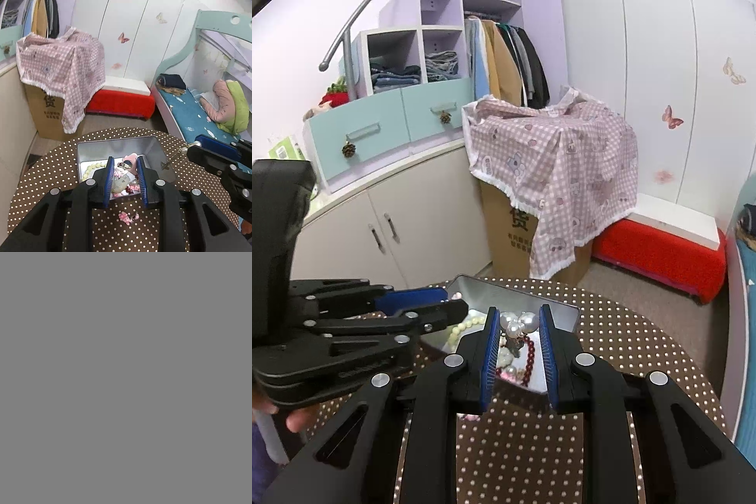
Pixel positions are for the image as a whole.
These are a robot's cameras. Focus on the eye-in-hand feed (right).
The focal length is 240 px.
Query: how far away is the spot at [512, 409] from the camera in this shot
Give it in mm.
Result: 203
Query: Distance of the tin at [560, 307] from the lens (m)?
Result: 0.222
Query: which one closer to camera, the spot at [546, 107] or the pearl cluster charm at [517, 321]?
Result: pearl cluster charm at [517, 321]
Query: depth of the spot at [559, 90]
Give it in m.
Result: 1.158
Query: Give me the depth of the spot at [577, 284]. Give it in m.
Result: 1.275
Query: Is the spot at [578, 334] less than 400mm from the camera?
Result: Yes
